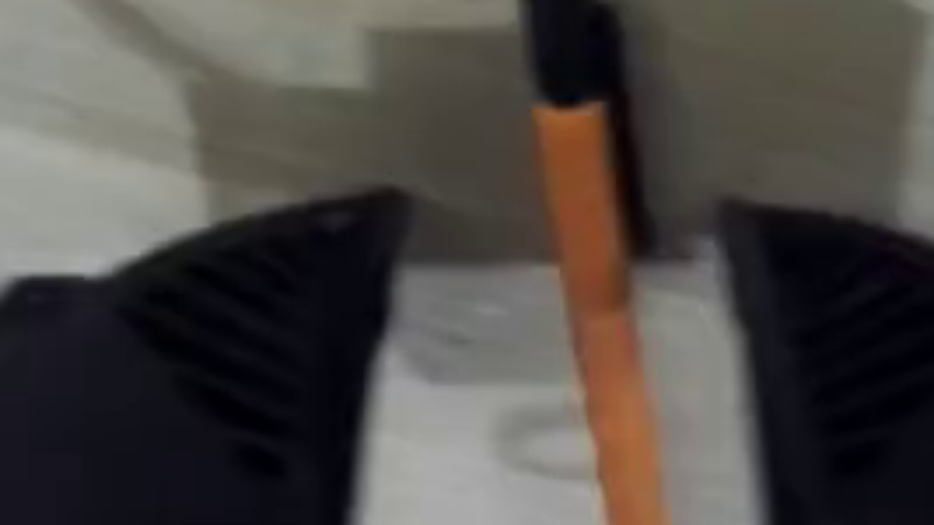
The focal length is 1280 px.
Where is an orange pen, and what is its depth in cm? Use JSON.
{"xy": [575, 47], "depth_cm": 18.3}
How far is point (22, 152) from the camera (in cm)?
20.3
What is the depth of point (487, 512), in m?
0.244
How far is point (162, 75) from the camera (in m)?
0.196
